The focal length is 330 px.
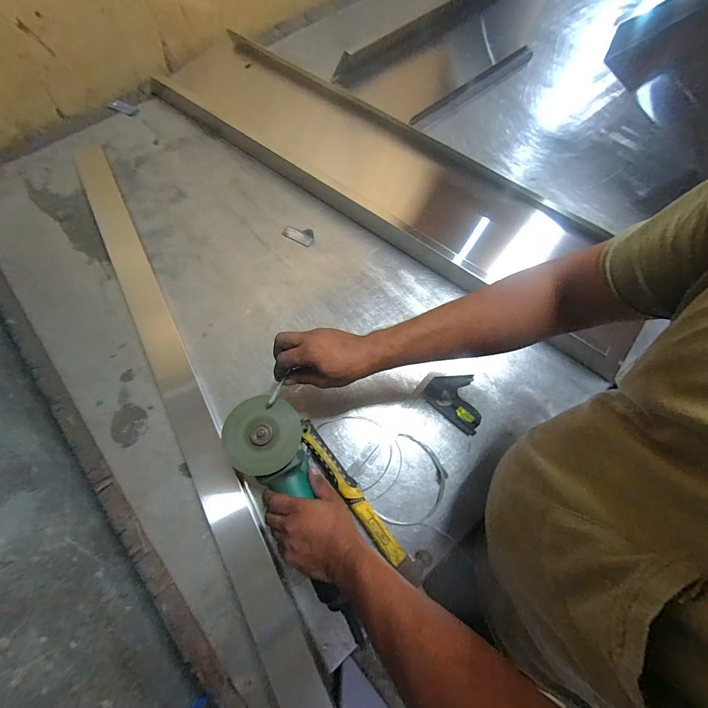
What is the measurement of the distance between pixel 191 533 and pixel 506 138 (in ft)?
3.35

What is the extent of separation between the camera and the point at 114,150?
2.334ft

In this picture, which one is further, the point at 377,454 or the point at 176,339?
the point at 176,339

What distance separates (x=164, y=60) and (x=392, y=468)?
3.661 feet

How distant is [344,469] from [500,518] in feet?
0.75

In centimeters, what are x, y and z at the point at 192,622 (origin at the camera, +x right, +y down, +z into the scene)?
(-22.1, 36.8, 45.2)

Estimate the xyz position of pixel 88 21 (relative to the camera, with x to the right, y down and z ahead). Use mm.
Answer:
(-571, -716, 708)

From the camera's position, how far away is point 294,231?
2.185 ft

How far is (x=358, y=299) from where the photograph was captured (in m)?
0.62

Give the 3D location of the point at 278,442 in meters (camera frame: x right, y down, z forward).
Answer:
(-0.101, 0.119, 0.444)

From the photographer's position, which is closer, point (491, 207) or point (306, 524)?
point (306, 524)

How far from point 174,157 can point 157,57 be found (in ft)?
1.09

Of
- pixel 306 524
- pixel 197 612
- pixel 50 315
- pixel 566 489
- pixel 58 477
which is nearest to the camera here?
pixel 566 489

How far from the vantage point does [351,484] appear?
1.609 ft

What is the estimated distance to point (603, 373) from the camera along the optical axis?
56.8cm

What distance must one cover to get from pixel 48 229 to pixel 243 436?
61.9 cm

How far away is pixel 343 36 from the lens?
3.117 feet

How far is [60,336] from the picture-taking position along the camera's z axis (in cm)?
57.4

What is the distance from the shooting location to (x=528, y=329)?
37.0 centimetres

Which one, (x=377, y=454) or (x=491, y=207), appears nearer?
(x=377, y=454)

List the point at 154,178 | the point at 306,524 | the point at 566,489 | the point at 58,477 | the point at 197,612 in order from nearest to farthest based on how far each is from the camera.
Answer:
the point at 566,489 < the point at 306,524 < the point at 197,612 < the point at 58,477 < the point at 154,178

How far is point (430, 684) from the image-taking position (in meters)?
0.26

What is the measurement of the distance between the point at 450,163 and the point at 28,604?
973 mm
